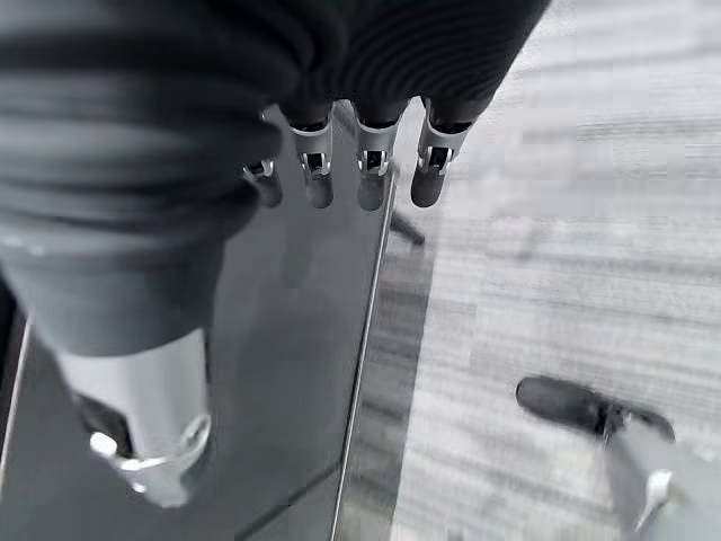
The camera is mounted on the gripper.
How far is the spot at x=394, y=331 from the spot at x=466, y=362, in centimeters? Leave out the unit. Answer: 14.8
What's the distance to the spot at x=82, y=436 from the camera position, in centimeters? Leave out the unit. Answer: 19.0
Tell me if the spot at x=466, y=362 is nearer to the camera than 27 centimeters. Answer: Nope
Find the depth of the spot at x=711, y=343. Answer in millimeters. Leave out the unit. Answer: 494
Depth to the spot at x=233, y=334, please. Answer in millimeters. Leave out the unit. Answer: 266
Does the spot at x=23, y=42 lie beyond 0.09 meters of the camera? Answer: Nope
